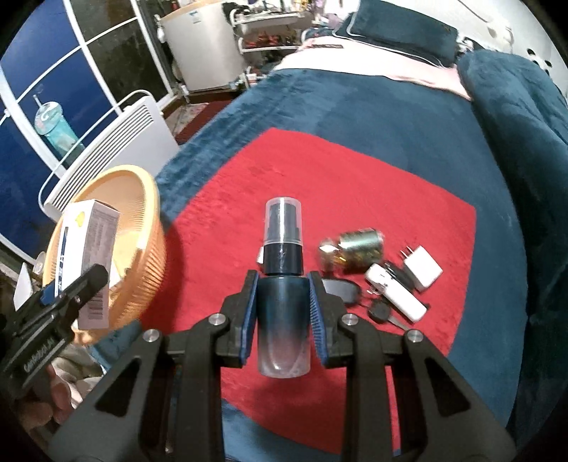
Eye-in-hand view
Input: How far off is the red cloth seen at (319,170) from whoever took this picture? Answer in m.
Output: 0.353
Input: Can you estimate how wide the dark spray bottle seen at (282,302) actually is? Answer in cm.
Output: 2.6
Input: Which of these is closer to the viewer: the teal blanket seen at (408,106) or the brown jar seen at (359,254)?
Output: brown jar
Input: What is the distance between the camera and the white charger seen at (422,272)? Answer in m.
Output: 0.233
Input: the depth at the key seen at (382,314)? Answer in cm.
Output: 22.8
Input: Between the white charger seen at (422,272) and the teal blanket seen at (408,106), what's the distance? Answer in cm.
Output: 48.8
